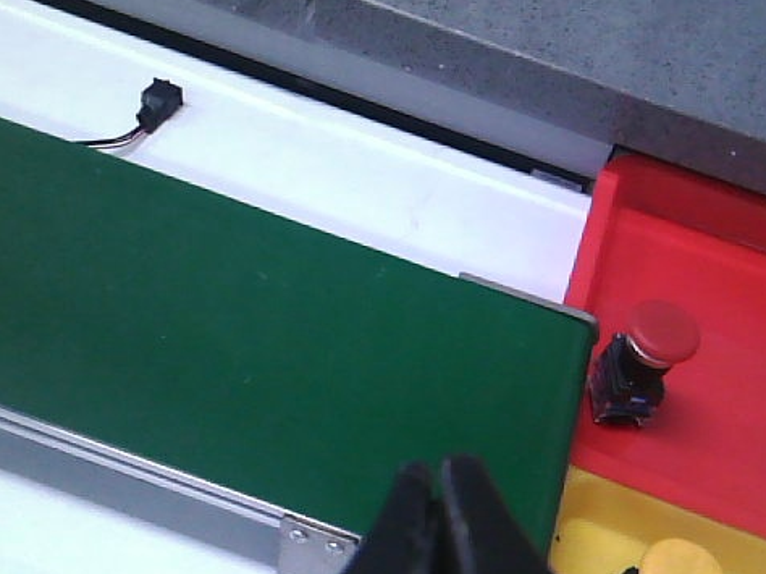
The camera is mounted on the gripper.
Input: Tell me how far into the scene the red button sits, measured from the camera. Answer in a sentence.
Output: It's 40.7 cm away.
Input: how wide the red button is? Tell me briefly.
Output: 3.6 cm or so.
